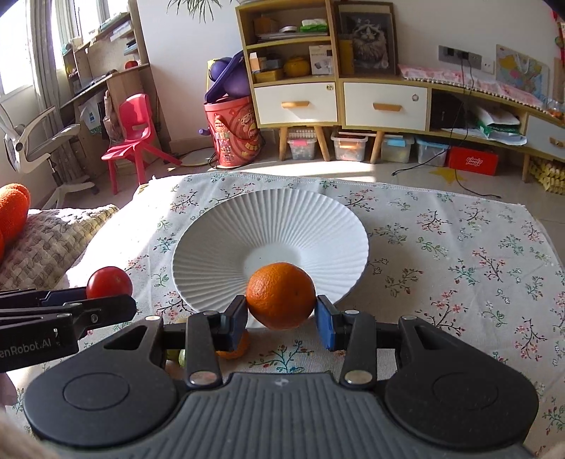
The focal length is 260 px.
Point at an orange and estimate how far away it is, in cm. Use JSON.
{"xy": [281, 293], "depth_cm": 12.9}
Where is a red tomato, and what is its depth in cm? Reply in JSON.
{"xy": [110, 281], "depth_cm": 14.8}
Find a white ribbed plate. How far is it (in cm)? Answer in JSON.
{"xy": [303, 228], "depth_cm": 32.4}
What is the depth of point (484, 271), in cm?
25.1
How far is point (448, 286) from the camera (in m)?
0.247
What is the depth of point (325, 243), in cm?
29.6
